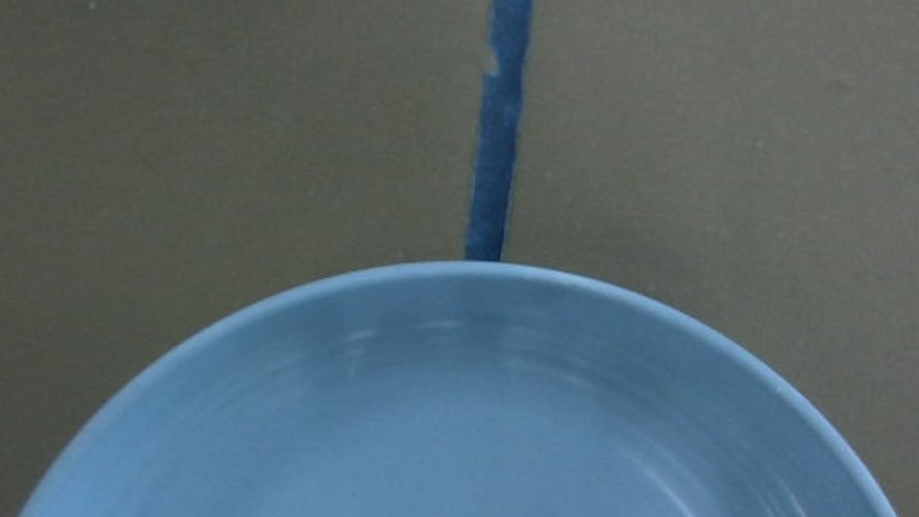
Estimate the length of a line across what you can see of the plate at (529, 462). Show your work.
Physical span ≈ 16.6 cm
Edge pixels: (39, 485), (876, 485)
Span in pixels = 876 − 39 = 837 px
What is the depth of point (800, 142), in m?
0.177
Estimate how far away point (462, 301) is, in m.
0.157
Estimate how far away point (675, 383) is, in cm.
16.3
